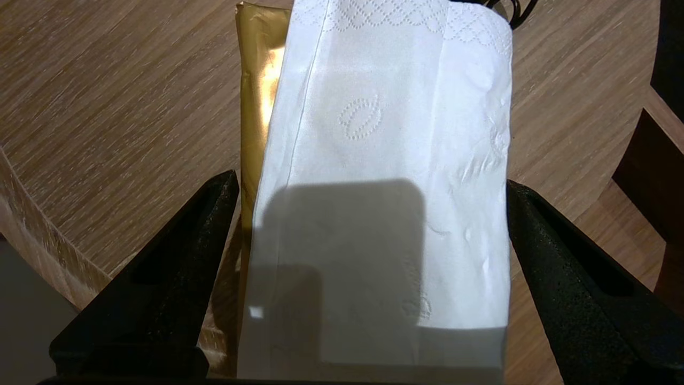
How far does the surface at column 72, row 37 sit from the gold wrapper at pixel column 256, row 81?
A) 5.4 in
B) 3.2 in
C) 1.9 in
A

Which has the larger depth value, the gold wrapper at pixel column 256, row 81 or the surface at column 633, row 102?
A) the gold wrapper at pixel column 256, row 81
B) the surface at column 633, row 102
B

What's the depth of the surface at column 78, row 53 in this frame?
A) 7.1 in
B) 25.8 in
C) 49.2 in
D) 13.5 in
A

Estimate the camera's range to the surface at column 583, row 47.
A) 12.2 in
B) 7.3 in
B

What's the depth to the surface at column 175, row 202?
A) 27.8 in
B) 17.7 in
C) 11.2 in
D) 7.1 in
D

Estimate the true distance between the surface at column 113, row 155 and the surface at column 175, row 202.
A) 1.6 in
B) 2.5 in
A

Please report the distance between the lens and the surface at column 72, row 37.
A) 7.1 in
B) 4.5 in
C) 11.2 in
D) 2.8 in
A

